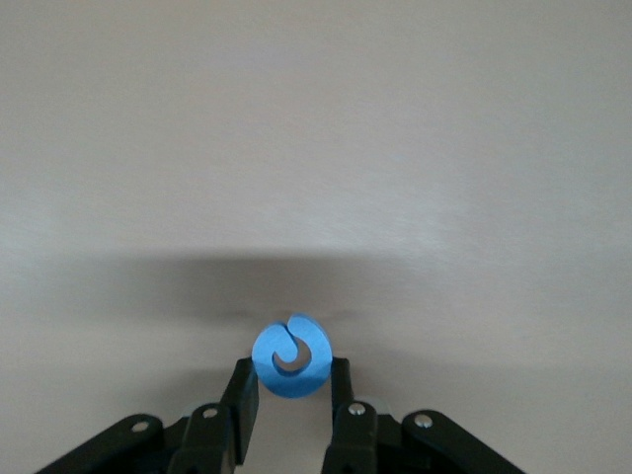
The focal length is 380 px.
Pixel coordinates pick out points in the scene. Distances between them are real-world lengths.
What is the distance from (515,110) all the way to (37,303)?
0.239m

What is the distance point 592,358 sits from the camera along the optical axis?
17.0cm

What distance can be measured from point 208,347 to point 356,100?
0.133m

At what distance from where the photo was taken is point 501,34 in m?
0.180

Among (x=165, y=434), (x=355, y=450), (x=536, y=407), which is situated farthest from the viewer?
(x=536, y=407)

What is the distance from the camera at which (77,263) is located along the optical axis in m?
0.174

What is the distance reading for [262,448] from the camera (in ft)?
0.554

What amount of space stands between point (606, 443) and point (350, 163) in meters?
0.169

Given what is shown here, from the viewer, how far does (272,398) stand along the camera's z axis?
17.0 cm

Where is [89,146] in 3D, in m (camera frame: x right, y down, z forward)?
(-0.107, -0.043, 0.178)

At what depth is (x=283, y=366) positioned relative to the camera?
16.2cm

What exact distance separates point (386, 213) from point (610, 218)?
4.08 inches

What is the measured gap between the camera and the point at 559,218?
17.5 centimetres

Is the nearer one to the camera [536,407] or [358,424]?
[358,424]

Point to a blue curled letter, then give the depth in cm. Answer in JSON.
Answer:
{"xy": [291, 356], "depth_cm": 14.6}

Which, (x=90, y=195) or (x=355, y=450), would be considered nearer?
(x=355, y=450)

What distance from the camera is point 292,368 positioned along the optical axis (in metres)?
0.164

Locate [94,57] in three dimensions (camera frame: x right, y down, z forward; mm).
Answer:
(-107, -86, 180)
